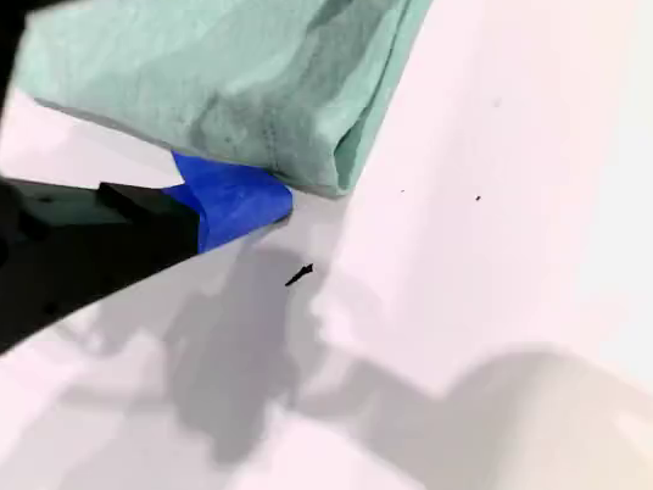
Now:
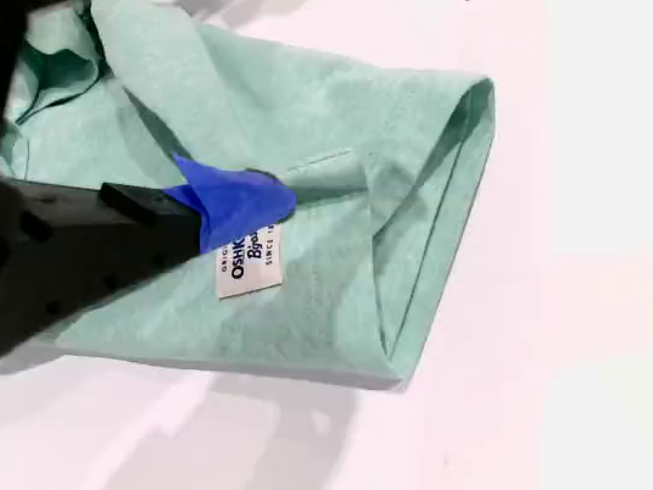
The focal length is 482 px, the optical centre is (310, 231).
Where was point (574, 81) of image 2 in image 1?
out of view
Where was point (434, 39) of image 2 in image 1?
out of view
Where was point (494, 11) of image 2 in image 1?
out of view
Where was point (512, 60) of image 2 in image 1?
out of view
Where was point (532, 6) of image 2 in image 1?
out of view
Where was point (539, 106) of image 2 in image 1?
out of view
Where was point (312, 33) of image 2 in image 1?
out of view
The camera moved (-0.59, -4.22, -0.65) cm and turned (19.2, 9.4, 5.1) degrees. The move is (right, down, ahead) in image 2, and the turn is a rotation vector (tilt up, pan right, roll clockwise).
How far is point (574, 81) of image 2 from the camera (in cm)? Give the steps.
Match in image 1: out of view, so can't triangulate
Depth by eye ≈ 10.4 cm
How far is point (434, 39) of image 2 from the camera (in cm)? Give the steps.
Match in image 1: out of view, so can't triangulate
Depth by eye ≈ 12.2 cm
